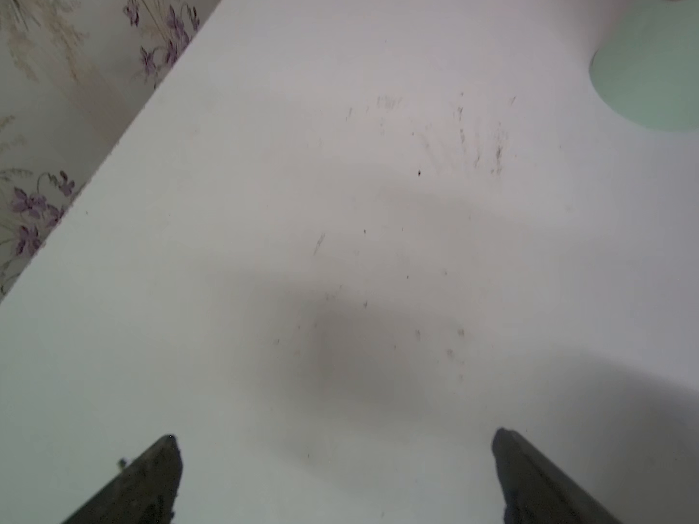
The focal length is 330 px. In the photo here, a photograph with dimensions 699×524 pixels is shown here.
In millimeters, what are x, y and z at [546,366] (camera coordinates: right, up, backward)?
(118, -59, -199)

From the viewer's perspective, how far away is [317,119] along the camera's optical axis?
0.280 m

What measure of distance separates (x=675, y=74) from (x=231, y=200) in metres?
0.333

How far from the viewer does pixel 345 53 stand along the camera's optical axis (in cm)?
31.3

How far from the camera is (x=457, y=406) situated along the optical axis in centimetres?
19.0

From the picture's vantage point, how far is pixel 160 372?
0.197 metres

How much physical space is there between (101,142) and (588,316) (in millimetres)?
426

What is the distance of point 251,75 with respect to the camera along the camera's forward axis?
30.2cm

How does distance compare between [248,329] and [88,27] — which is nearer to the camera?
[248,329]

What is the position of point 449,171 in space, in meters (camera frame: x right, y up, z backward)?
(0.078, 0.066, -0.256)

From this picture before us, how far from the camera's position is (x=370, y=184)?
0.252 meters

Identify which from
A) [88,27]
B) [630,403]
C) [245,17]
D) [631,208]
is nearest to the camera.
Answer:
[630,403]

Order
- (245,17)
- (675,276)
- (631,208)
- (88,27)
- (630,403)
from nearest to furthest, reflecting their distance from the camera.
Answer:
(630,403) → (675,276) → (631,208) → (88,27) → (245,17)

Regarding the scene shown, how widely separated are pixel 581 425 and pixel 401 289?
12.3cm

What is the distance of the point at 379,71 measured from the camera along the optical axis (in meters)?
0.302

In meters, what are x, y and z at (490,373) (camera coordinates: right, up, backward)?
(0.084, -0.063, -0.197)

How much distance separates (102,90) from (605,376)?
0.448m

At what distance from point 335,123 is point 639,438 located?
28.3 centimetres

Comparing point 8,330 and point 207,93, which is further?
point 207,93

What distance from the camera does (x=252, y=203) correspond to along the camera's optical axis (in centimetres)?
24.5

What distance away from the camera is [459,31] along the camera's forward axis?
1.069 feet

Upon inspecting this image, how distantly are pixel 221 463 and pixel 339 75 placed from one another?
299mm

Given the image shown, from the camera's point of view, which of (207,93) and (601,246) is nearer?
(601,246)
